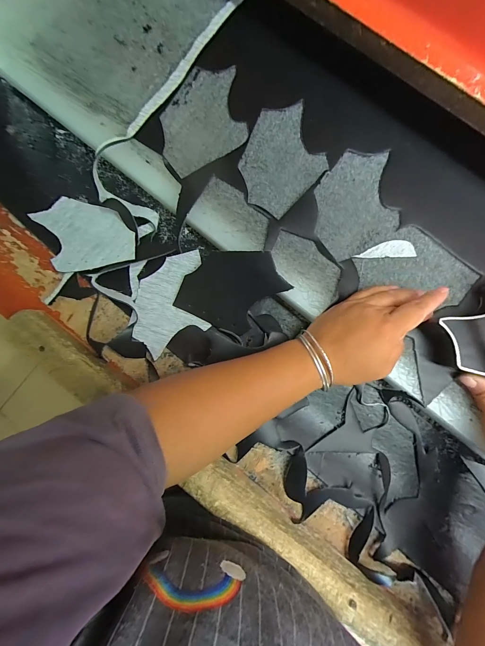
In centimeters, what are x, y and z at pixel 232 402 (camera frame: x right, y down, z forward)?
(-0.9, 7.4, 25.9)

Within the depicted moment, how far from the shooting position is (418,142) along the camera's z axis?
31.9cm

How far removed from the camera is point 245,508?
292mm

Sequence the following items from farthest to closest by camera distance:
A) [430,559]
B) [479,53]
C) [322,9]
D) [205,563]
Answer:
1. [430,559]
2. [322,9]
3. [479,53]
4. [205,563]

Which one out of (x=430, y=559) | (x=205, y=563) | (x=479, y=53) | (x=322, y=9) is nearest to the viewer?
(x=205, y=563)

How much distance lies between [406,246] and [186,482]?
1.162ft

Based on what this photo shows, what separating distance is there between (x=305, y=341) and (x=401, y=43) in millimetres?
296

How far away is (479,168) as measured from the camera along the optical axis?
31.2 cm

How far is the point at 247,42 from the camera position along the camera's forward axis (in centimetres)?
33.5

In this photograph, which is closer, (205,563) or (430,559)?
(205,563)

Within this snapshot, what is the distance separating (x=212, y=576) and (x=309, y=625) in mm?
66

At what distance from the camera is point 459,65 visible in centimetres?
25.5

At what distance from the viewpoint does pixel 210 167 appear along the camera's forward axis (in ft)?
1.09

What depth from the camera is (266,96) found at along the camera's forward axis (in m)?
0.33

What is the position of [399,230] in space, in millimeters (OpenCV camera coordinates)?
(181, -106, 320)

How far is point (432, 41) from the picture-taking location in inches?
9.99

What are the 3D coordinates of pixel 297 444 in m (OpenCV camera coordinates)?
(0.064, 0.142, 0.324)

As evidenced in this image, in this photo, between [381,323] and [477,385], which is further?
[477,385]

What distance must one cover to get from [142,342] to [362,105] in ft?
1.25

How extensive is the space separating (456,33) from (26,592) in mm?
479

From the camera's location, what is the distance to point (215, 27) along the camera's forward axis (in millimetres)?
335

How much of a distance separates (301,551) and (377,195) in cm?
40.0

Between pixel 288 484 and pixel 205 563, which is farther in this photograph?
pixel 288 484
